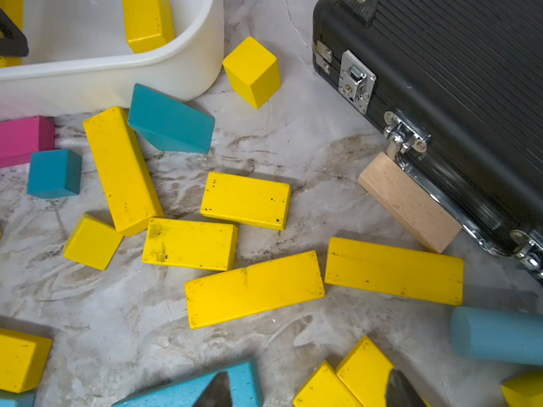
**From the camera's perspective, is 'to the right of the yellow bar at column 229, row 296' a wrong description of where the yellow block at column 129, row 187 is?**
Yes.

**Taking x as the pixel column, increasing rightward, which object would argmax over x return: the yellow bar or the yellow block at column 129, row 187?**
The yellow bar.

**If this photo were rotated 90 degrees counterclockwise, would the small teal cube at column 56, row 166 end up nearer the bottom or top?**
Bottom.

